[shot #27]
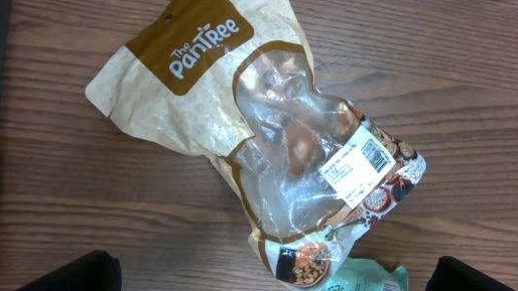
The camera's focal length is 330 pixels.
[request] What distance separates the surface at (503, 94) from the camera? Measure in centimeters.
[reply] 28.3
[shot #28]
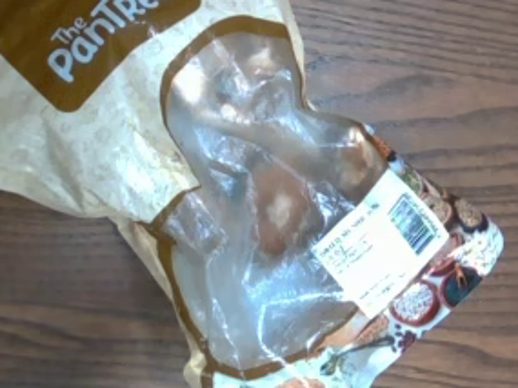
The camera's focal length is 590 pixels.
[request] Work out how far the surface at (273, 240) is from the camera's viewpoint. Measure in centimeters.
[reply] 23.2
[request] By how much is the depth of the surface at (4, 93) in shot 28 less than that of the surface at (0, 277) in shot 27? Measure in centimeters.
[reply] 3.5
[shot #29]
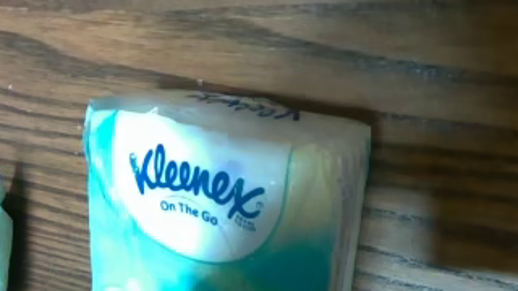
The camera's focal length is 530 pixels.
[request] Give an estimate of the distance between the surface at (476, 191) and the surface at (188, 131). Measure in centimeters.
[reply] 5.6
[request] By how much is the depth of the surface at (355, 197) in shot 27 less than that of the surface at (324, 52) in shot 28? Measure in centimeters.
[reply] 3.7
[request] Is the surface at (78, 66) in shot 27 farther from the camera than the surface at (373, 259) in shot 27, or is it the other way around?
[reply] surface at (373, 259) in shot 27
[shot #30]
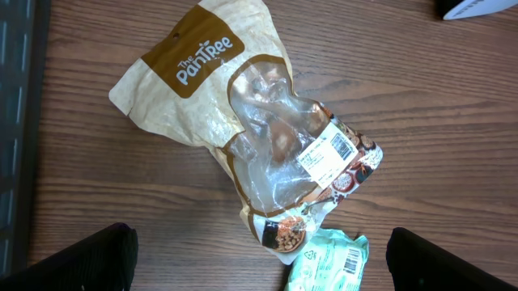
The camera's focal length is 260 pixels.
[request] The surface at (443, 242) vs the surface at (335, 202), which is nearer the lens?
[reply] surface at (335, 202)
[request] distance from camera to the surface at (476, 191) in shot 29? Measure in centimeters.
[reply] 9.9
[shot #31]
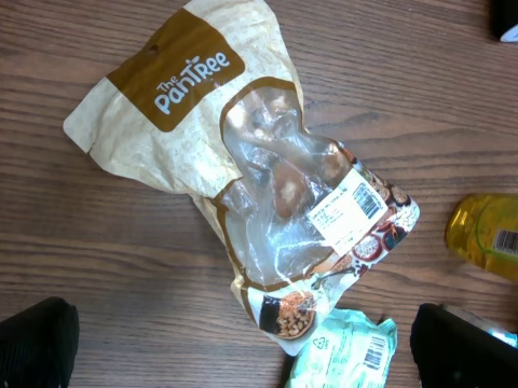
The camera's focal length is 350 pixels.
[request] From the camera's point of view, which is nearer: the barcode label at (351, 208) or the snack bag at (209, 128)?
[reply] snack bag
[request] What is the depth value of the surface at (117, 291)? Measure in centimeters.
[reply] 24.5
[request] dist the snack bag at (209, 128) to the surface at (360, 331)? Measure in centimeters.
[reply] 18.9
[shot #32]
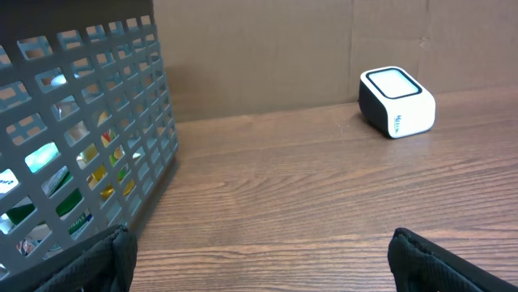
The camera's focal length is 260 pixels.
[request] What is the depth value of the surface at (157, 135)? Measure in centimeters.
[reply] 36.1
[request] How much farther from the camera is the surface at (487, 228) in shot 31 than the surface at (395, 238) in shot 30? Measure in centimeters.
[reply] 17.4
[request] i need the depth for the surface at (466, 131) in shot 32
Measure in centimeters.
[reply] 43.6
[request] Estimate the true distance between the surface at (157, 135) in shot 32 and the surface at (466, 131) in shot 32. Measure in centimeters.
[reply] 49.3
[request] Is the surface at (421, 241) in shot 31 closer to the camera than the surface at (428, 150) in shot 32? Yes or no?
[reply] Yes.
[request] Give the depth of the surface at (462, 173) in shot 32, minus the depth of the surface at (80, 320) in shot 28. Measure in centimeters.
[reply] 10.5
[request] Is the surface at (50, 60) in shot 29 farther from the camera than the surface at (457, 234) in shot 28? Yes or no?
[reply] No.
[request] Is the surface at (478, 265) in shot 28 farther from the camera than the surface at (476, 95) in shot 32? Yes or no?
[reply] No.
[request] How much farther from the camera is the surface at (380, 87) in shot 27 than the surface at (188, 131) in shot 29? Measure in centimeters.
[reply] 17.7
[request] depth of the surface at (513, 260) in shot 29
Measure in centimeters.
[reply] 9.9
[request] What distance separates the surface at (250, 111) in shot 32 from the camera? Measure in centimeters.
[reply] 63.7
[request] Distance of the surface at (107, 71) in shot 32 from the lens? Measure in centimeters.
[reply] 25.7
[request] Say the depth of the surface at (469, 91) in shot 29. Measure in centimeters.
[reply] 9.5
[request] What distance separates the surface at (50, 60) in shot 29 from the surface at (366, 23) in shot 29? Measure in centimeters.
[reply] 8.1
